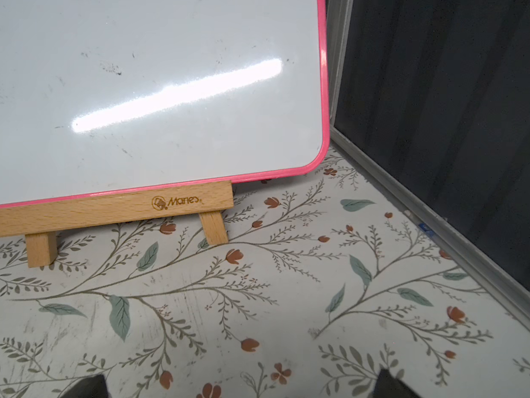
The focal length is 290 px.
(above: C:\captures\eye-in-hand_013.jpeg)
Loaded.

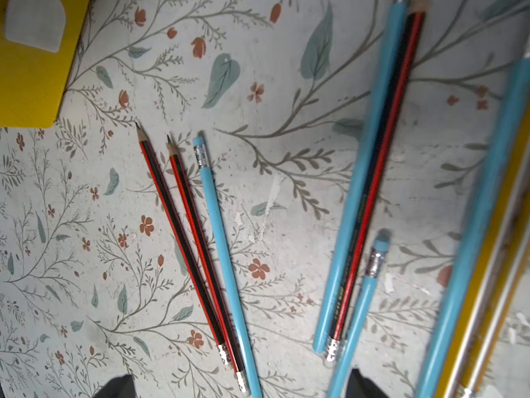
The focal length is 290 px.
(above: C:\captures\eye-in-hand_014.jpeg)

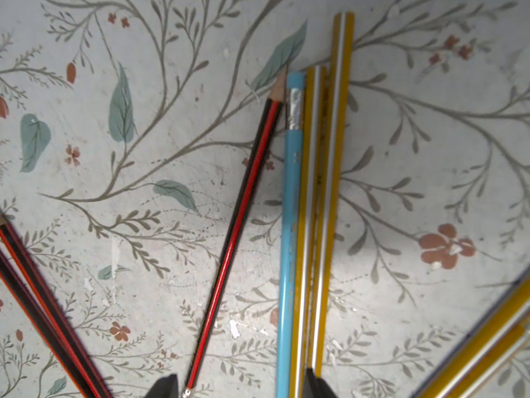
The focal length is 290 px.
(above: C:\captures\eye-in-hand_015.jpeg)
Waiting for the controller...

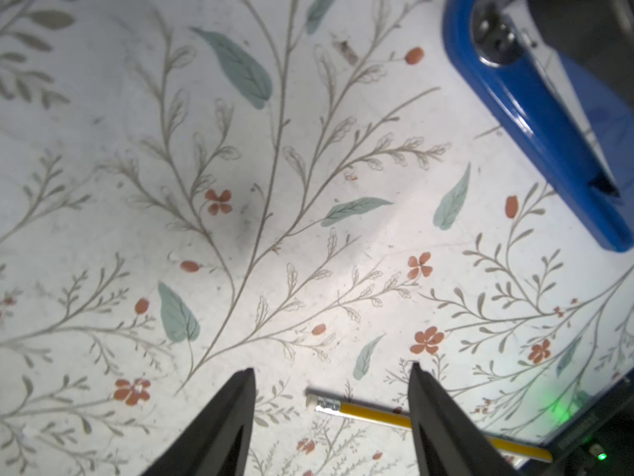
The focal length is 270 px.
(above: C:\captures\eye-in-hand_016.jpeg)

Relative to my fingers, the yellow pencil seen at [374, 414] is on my right.
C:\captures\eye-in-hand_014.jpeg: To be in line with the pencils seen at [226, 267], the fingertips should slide 13 mm to the left.
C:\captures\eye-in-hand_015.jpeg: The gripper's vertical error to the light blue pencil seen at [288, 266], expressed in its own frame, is 13 mm up.
